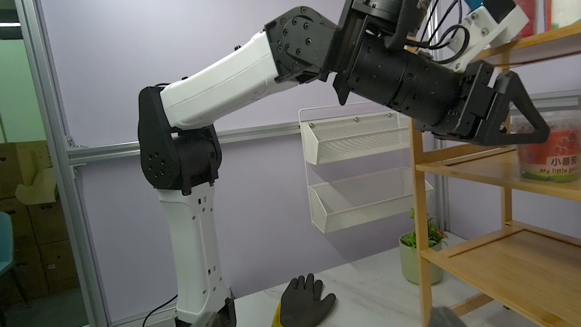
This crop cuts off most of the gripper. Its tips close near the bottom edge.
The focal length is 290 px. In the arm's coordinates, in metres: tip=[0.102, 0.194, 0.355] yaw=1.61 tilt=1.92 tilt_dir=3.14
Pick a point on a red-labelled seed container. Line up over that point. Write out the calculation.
Red-labelled seed container: pixel (556, 154)
Going straight down, the gripper lands: below the image
Error right in the image: about 0.256 m
Error up in the image: about 0.224 m
Image right, in the arm's axes = (cos(yaw), sin(yaw)) = (cos(1.61), sin(1.61)) = (-0.039, 0.999)
Image up, in the arm's axes = (-sin(yaw), cos(yaw)) = (-0.999, -0.039)
Move = error right * image right + error up * image up = 0.256 * (-0.039, 0.999) + 0.224 * (-0.999, -0.039) = (-0.234, 0.247) m
New position = tip + move = (0.102, 0.194) + (-0.234, 0.247) = (-0.132, 0.441) m
Length of the move = sqrt((-0.234)^2 + 0.247^2) = 0.340 m
Already lined up (within 0.02 m)? 0.340 >= 0.02, so no
